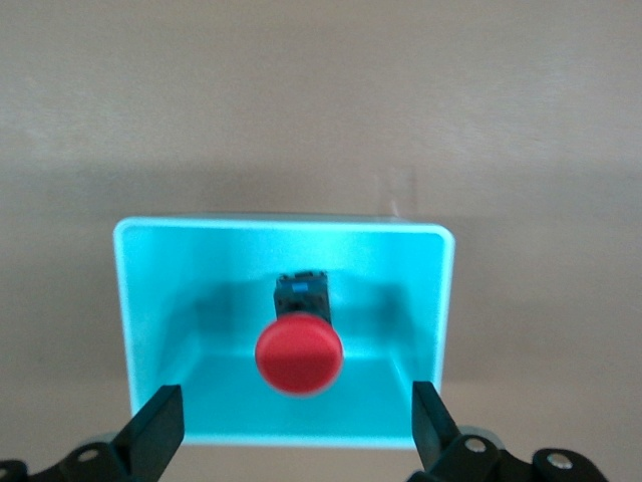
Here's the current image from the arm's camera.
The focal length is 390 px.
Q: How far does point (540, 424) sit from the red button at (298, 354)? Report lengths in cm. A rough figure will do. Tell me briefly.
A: Roughly 20 centimetres in a straight line.
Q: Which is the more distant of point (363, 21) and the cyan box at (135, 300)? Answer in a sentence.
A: The farther one is point (363, 21).
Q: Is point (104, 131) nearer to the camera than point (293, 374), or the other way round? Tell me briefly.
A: Closer: point (293, 374)
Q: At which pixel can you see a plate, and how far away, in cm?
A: This photo doesn't show any plate.
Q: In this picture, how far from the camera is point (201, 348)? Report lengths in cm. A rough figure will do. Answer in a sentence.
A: I'd estimate 25 centimetres.
